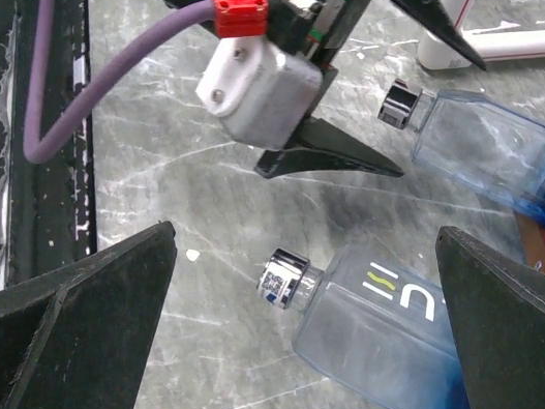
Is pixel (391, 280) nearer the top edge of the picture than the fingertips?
no
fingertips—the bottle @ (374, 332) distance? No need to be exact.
5in
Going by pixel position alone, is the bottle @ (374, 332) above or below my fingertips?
below
